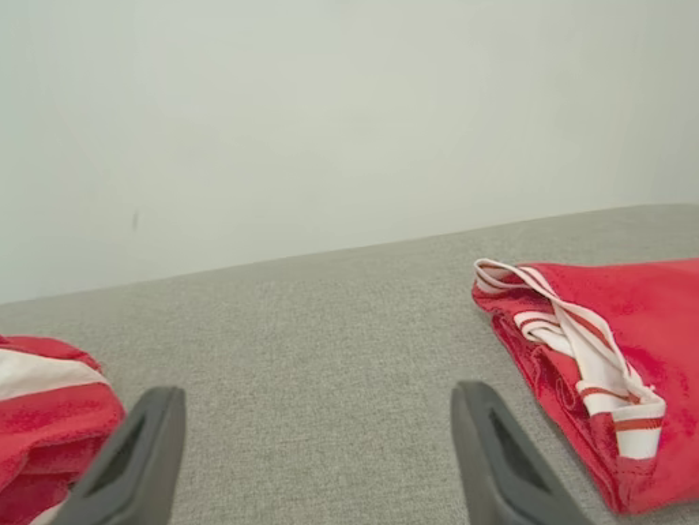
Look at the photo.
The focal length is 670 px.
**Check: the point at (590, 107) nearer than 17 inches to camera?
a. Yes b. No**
b

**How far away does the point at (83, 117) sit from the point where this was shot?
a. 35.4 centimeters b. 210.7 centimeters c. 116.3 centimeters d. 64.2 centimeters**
d

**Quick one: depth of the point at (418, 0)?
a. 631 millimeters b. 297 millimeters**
a

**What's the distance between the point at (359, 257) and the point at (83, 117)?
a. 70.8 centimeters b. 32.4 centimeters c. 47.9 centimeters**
b

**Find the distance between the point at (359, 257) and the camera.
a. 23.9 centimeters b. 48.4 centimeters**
b

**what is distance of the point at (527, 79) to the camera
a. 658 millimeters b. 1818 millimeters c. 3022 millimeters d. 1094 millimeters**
a

